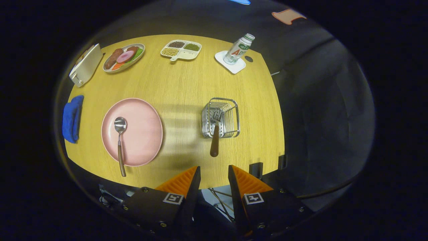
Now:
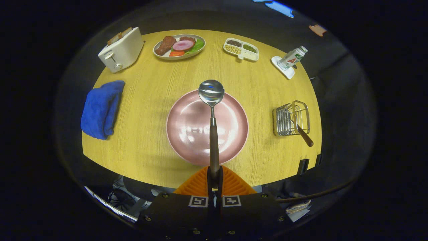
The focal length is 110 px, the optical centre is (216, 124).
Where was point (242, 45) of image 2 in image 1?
[183, 45]
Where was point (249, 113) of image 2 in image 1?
[171, 116]
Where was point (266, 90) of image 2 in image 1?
[196, 89]
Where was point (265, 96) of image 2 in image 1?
[193, 96]
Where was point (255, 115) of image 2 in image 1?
[177, 118]
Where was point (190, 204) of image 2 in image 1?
on the gripper
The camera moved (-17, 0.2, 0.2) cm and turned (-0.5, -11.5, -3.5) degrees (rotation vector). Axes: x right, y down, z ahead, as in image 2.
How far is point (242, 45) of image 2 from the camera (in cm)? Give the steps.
Same point in image 1: (183, 45)
Lens distortion: too large to triangulate
Depth by eye ≈ 37.1 cm
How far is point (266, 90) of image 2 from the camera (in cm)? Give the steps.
Same point in image 1: (196, 89)
Lens distortion: too large to triangulate
Depth by eye ≈ 35.6 cm
